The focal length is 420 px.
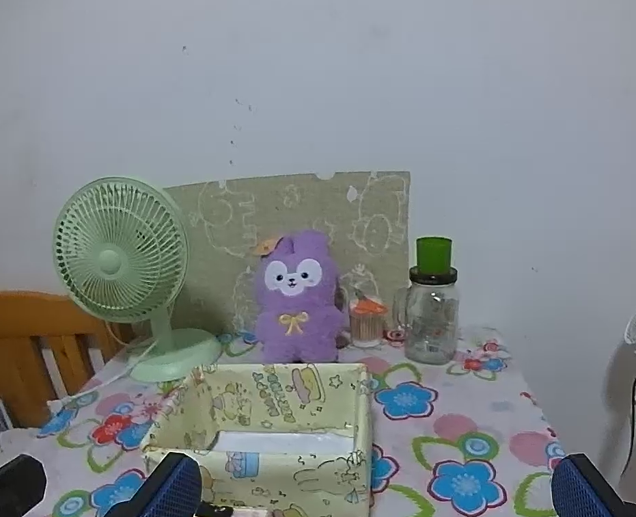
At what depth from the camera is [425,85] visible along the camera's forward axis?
64.9cm

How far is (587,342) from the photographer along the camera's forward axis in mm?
705

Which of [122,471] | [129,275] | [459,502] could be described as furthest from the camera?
[129,275]

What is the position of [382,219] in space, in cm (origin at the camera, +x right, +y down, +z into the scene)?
(10.9, -6.7, 71.1)

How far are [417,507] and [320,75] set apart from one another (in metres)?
0.641

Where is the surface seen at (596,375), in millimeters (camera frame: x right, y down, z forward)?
(581, 225, 716)

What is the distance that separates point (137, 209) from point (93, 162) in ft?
1.076

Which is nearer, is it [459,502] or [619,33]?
[459,502]

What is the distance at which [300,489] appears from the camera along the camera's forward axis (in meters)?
0.300

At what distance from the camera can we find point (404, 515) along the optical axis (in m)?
0.329

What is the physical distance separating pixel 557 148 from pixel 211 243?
2.096 ft

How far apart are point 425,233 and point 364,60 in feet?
1.043

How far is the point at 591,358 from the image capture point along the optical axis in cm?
71.1

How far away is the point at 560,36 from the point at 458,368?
24.22 inches

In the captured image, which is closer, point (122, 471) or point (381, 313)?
point (122, 471)

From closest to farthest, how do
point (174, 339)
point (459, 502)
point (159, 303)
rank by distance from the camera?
point (459, 502) < point (159, 303) < point (174, 339)

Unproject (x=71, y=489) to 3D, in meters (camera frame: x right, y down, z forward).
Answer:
(-0.305, 0.248, 0.380)

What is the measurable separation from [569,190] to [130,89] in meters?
0.823

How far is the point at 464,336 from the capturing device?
0.689m

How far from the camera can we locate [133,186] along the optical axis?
1.741ft

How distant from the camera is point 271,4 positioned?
642 millimetres

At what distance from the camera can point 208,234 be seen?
75.5 cm
